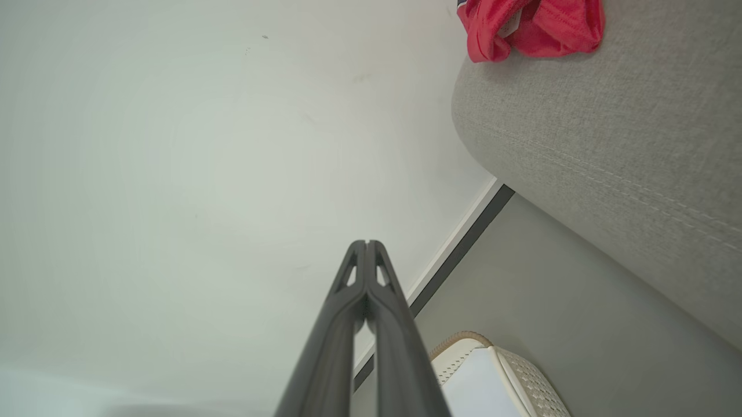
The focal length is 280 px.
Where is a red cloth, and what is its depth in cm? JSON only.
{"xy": [560, 29], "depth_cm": 19.1}
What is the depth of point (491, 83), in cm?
30.1
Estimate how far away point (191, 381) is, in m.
0.83
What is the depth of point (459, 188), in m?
0.64
